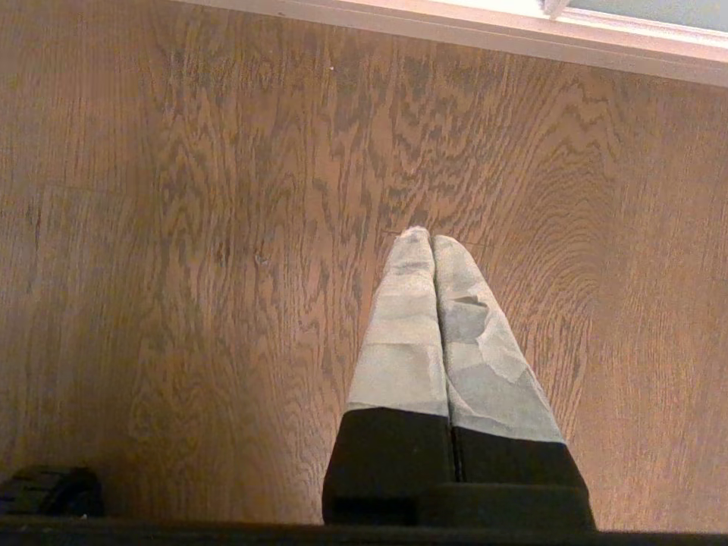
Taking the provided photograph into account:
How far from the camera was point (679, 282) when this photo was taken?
0.554 metres

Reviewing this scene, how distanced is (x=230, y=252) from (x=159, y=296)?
9.6cm

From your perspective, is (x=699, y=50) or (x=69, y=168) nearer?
(x=699, y=50)

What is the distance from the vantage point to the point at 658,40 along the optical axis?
46.7 cm

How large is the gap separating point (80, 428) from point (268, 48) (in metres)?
0.488

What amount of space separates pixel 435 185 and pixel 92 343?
43.3 centimetres

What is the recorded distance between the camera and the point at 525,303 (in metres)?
0.558

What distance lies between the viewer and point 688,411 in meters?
0.566

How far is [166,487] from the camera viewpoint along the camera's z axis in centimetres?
58.1

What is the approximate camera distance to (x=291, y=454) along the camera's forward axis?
0.577 m

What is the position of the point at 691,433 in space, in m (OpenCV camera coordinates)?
(0.394, 0.193, 0.568)

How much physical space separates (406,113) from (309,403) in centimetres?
35.1

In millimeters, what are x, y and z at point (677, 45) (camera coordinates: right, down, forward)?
(311, -226, 469)

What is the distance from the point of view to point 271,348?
1.865 feet

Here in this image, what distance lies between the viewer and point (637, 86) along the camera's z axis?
0.536m

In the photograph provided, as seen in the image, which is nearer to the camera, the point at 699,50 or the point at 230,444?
the point at 699,50

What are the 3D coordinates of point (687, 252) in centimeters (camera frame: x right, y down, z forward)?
(37.6, -2.3, 55.1)

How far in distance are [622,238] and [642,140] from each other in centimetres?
11.3

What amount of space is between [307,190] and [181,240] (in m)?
0.154

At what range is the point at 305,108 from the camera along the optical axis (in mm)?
550
